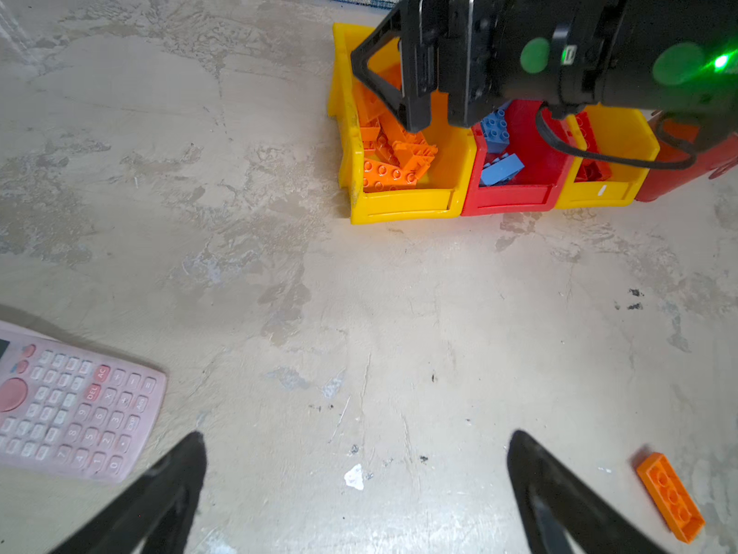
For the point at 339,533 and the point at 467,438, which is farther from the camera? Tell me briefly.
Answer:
Looks like the point at 467,438.
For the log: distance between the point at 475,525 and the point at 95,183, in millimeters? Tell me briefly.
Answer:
I'd say 447 mm.
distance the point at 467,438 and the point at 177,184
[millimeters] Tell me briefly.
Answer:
They're about 359 mm apart.
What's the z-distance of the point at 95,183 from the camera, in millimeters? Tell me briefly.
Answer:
It's 276 mm away.
